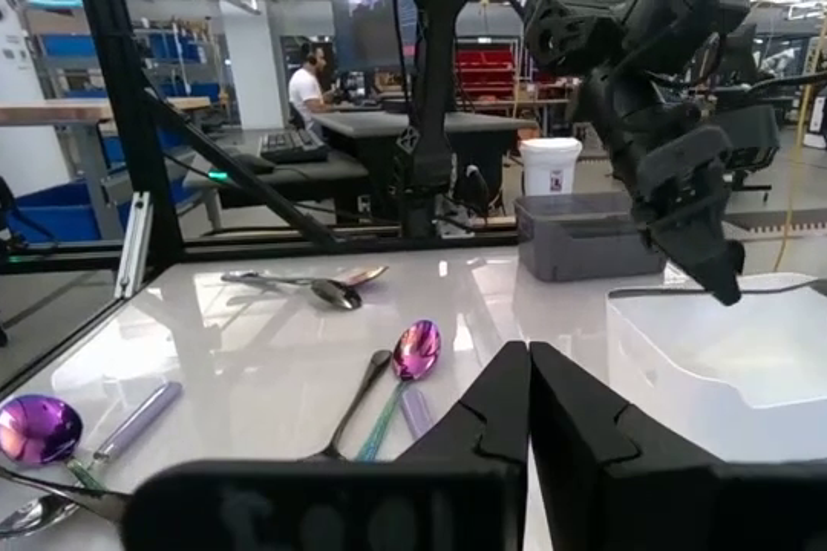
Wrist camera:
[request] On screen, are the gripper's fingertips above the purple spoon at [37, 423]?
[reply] Yes.
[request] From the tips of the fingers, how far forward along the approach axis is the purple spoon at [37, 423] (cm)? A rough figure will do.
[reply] The purple spoon at [37, 423] is 19 centimeters ahead.
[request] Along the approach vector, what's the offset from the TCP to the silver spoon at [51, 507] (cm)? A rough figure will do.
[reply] 13 centimeters from the fingertips.
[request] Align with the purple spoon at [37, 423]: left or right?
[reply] Left, no doubt.
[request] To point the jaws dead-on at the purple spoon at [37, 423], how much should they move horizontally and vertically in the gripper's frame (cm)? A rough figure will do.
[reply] Shift 32 centimeters to the left and 16 centimeters down.
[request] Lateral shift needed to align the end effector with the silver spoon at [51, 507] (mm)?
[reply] About 267 millimeters to the left, I think.
